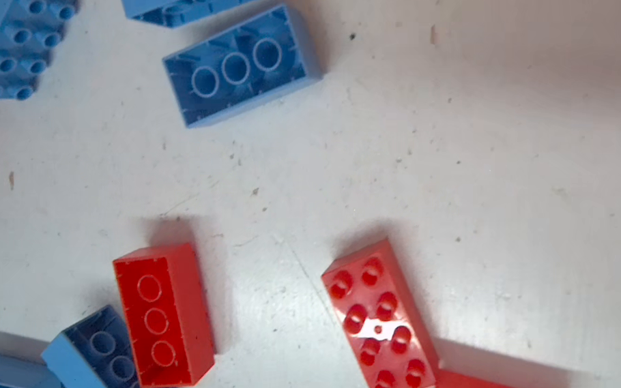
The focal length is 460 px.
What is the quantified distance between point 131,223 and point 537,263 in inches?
8.34

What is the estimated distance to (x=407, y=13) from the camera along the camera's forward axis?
19.9 cm

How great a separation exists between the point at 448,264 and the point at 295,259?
3.06 inches

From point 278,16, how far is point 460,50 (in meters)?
0.081

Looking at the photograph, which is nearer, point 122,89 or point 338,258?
point 338,258

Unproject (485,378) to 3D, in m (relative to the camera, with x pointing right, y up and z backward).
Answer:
(0.086, -0.085, -0.218)

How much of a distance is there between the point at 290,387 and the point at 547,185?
0.165m

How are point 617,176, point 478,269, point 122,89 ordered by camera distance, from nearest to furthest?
point 617,176, point 478,269, point 122,89

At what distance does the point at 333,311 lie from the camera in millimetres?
240

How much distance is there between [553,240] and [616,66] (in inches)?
3.01

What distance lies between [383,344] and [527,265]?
7.5 cm

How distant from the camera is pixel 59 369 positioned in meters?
0.263

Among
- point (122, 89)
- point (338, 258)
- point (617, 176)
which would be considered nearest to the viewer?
point (617, 176)

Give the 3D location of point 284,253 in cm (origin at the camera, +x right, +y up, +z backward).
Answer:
(-1.1, -2.8, -24.3)

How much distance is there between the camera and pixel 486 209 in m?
0.203

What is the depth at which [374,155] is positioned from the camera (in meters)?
0.217

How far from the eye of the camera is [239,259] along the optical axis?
0.831 feet

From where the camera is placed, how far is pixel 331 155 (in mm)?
225

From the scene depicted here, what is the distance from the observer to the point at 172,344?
24.9 centimetres

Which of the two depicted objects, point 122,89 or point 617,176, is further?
point 122,89

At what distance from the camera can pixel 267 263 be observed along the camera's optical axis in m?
0.248

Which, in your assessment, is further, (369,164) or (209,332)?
(209,332)

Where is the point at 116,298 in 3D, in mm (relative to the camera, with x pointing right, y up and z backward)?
(-104, -54, -285)
